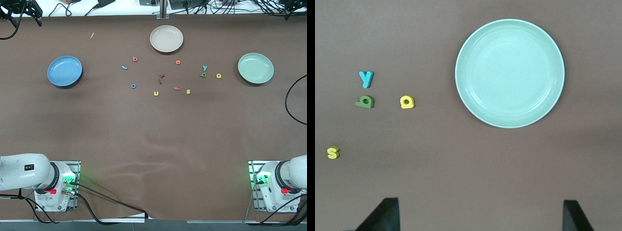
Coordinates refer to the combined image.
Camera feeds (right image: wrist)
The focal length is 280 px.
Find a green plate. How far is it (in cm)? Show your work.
Position in the image: (509, 72)
Edges: (455, 73), (564, 73)
Apparent span = 564 - 455 = 109 px
Actual span ≈ 19.9 cm
Distance from the camera = focal length × actual span / apparent span = 280 × 19.9 / 109 = 51.1 cm
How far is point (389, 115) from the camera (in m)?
0.56
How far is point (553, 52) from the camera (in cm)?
50.0
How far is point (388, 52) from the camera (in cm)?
53.2
